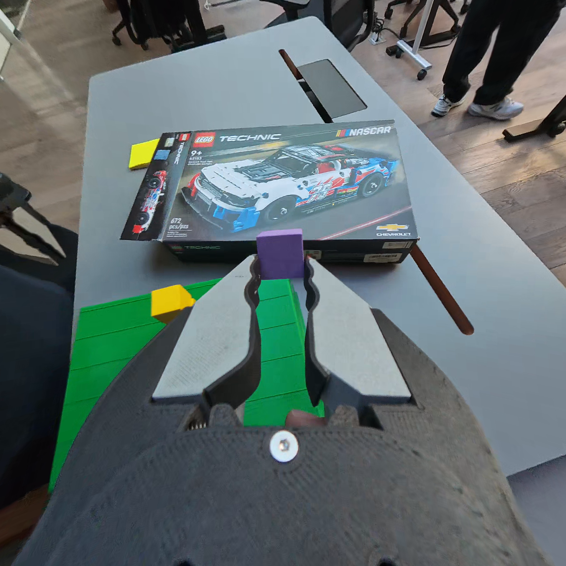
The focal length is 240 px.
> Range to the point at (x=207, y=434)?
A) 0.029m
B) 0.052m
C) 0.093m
B) 0.052m
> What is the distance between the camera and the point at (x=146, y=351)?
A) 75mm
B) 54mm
A) 75mm
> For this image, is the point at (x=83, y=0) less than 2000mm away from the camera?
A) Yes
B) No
B) No
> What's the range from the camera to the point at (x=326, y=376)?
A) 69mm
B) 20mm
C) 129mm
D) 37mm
A) 69mm
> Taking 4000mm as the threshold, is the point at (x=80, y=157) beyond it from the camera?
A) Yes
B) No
B) No
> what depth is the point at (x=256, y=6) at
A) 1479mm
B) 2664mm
B) 2664mm
